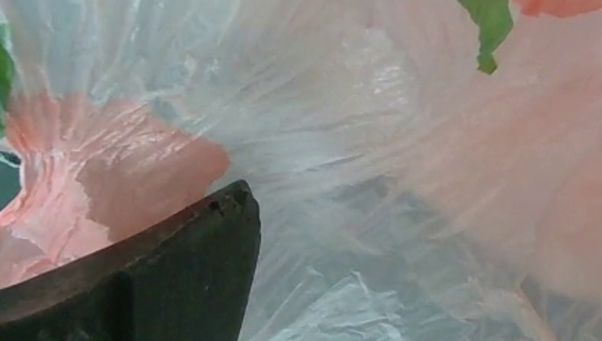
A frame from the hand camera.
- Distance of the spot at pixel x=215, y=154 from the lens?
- The depth is 14.6 centimeters.
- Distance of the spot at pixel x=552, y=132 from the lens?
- The depth is 15.2 centimeters.
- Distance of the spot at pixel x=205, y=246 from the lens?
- The depth is 12.3 centimeters.
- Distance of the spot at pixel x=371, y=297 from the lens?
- The depth is 16.3 centimeters.
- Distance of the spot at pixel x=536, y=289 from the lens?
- The depth is 16.3 centimeters.
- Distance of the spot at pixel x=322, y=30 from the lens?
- The depth is 13.5 centimeters.
